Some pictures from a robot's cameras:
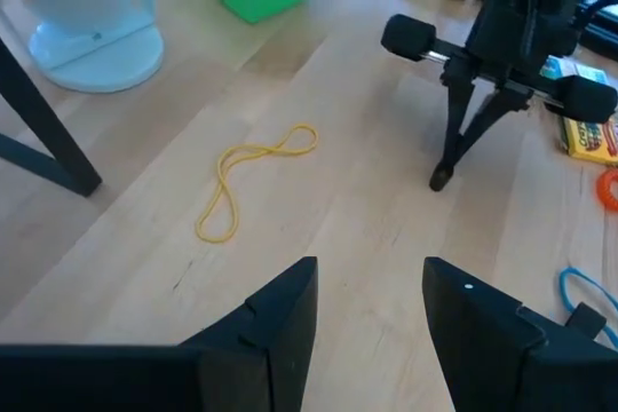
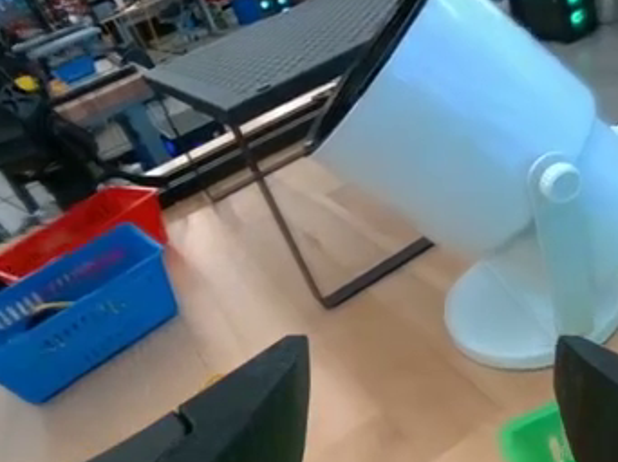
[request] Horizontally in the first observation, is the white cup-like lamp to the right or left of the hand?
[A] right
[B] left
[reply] B
